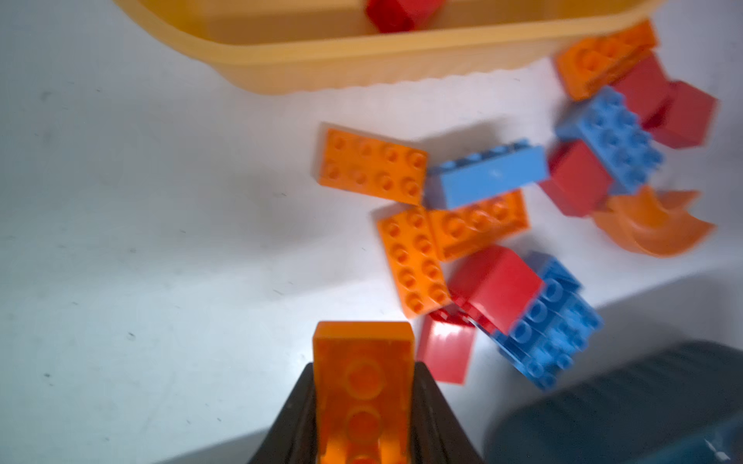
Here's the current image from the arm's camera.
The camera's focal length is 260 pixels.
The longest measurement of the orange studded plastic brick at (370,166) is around 6.3 centimeters.
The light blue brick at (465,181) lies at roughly 14.6 centimeters from the camera.
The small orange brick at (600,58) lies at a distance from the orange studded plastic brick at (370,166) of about 16.7 centimeters.
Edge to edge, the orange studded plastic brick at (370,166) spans 3.1 centimeters.
